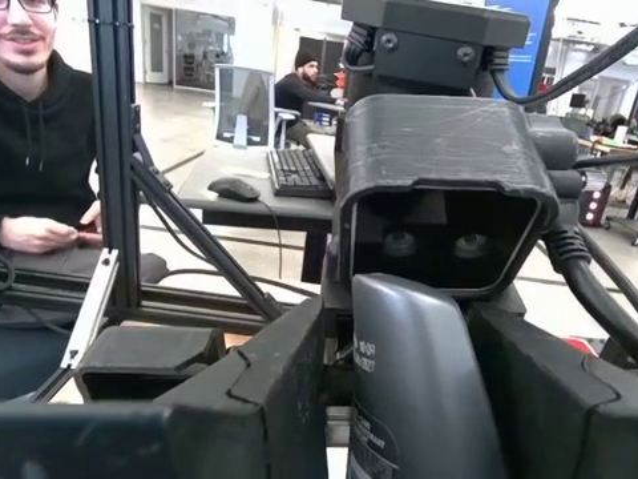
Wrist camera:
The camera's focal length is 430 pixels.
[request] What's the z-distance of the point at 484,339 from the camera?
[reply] 92 mm.
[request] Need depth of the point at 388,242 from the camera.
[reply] 104 mm.
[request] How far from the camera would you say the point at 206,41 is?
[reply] 4037 mm.
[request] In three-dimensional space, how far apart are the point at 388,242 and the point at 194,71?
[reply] 4537 mm.
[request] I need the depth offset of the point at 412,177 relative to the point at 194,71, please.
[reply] -4094 mm.
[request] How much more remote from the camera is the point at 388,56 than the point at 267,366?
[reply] 81 mm.
